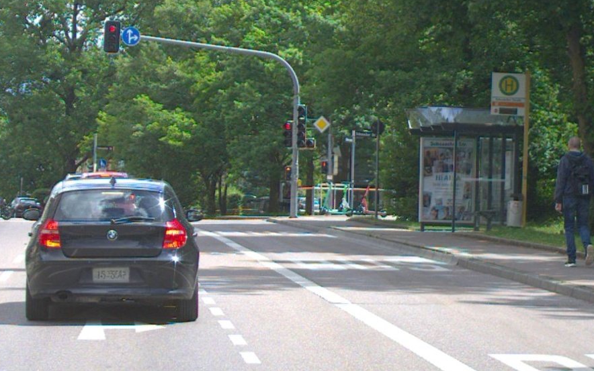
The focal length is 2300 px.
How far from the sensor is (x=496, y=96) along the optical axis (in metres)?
60.8

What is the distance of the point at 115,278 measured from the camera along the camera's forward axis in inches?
853

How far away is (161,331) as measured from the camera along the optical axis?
2153cm

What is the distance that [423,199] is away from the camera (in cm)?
6545

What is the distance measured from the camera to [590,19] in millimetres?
46631

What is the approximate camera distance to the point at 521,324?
76.2 feet

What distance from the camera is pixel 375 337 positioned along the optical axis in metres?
20.9

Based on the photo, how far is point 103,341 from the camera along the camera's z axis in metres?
20.3

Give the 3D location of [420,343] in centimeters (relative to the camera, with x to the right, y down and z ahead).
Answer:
(108, 138, 2016)

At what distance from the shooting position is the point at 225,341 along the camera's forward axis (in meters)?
20.4
